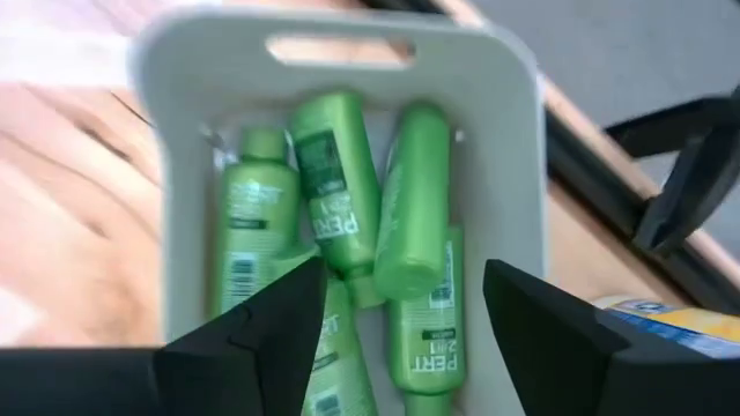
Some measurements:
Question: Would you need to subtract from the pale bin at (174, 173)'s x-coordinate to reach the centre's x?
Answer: no

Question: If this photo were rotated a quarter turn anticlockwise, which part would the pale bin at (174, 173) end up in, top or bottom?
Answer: bottom

